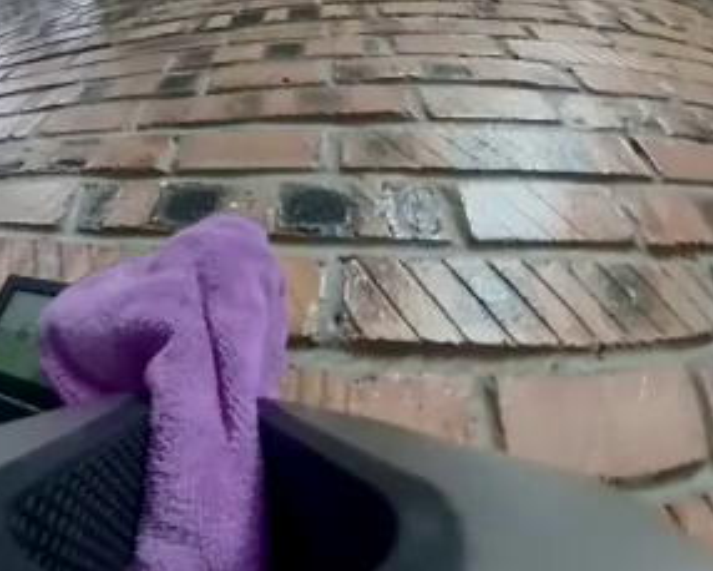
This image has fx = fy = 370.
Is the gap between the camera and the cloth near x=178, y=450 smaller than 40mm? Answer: No
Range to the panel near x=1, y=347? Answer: 136mm
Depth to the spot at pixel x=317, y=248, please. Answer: 210mm
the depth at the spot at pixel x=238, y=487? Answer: 95mm
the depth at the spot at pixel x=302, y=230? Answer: 215mm
